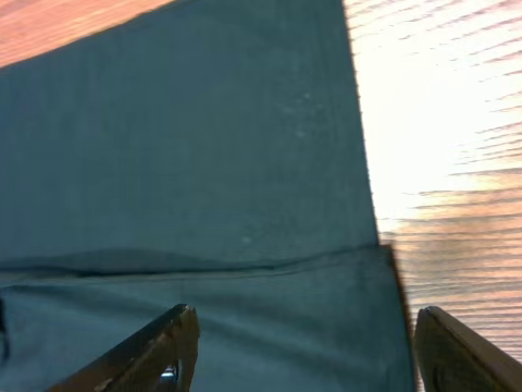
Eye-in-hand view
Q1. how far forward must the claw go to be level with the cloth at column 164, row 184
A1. ~197 mm

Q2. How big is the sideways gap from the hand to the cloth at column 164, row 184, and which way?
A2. left 118 mm

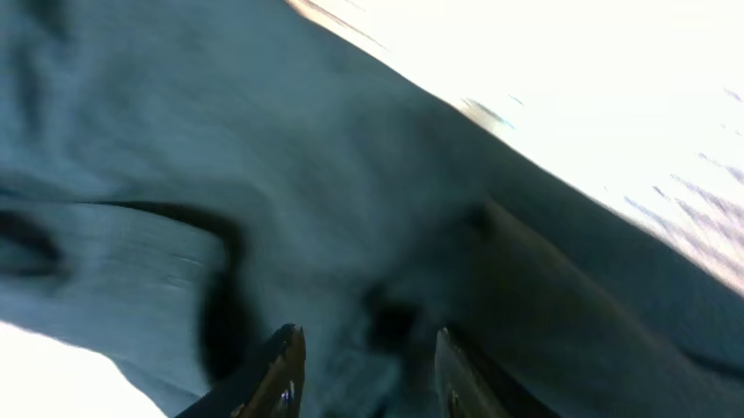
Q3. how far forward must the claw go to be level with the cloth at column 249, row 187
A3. ~69 mm

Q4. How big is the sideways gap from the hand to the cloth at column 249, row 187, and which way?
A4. left 48 mm

